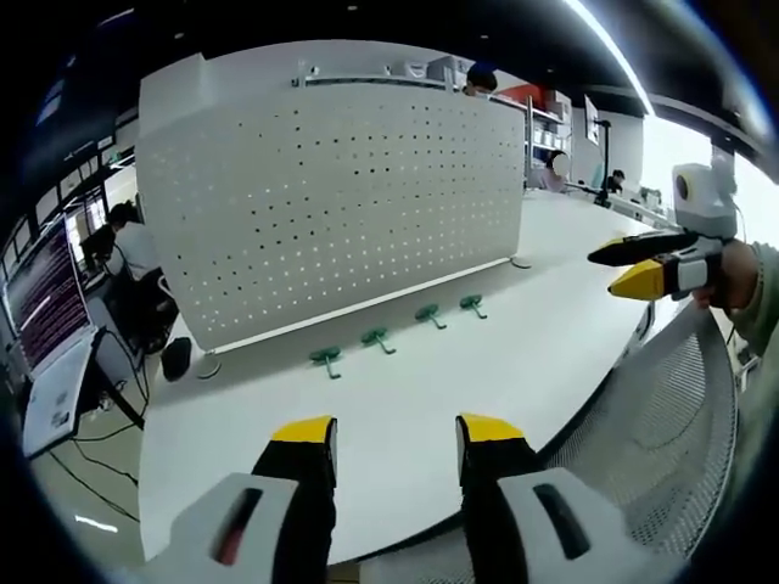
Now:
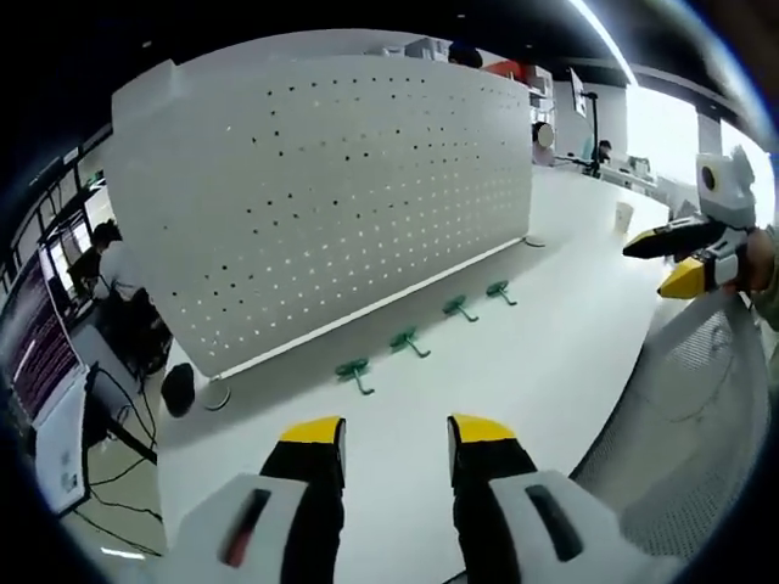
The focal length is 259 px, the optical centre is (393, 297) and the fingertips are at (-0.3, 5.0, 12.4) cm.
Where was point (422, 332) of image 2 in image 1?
[392, 333]
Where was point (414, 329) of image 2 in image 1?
[385, 329]
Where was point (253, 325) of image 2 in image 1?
[248, 310]
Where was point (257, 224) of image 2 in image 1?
[259, 224]
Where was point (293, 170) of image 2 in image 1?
[303, 179]
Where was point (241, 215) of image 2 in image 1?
[246, 215]
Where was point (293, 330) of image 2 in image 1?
[282, 319]
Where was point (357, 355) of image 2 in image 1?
[330, 344]
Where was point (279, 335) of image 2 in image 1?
[269, 321]
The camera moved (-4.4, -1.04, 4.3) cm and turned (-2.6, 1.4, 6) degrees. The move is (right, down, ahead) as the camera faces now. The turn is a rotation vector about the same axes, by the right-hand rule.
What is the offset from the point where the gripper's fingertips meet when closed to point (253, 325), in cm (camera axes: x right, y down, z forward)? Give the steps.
In image 1: (248, 310)
Lens distortion: too large to triangulate
Estimated depth: about 30.9 cm
Right of the camera: about -18.7 cm
Down from the camera: about 3.7 cm
Offset = (right, down, depth) - fingertips = (-18.7, 3.7, 30.9) - (-0.3, 5.0, 12.4) = (-18.4, -1.3, 18.5) cm
Between the fingers? no
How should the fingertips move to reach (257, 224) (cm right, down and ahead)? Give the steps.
In image 1: (259, 224)
Lens distortion: too large to triangulate
Estimated depth: about 25.8 cm
Right of the camera: about -15.6 cm
Down from the camera: about -8.4 cm
Offset = (right, down, depth) - fingertips = (-15.6, -8.4, 25.8) - (-0.3, 5.0, 12.4) = (-15.3, -13.4, 13.4) cm
Between the fingers? no
